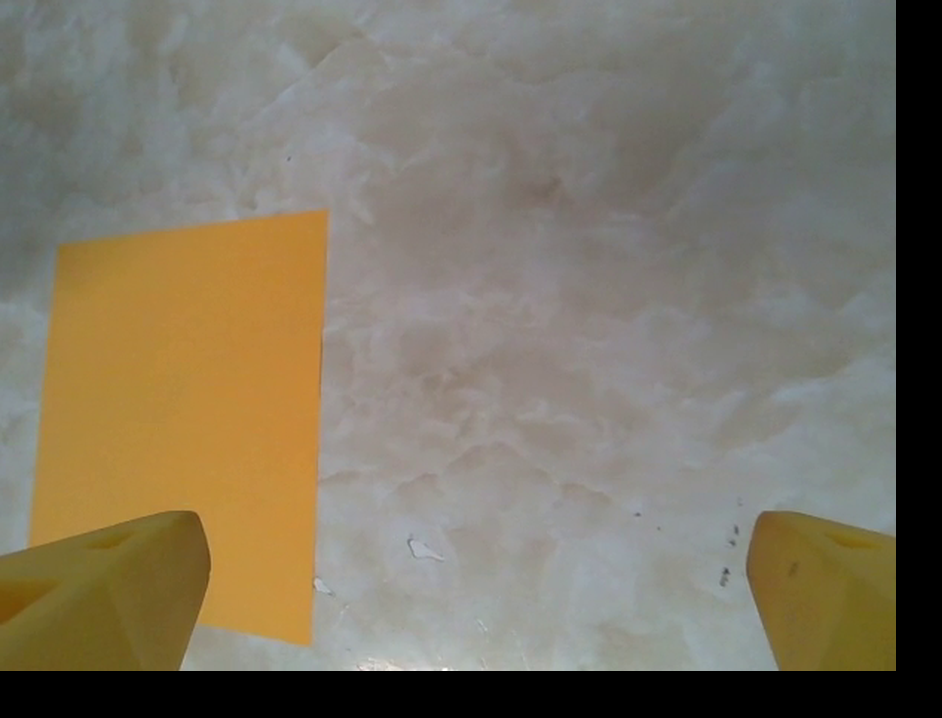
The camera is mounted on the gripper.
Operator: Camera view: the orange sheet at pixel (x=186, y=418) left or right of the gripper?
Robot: Left
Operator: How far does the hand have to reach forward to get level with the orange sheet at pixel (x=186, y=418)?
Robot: 6.8 inches
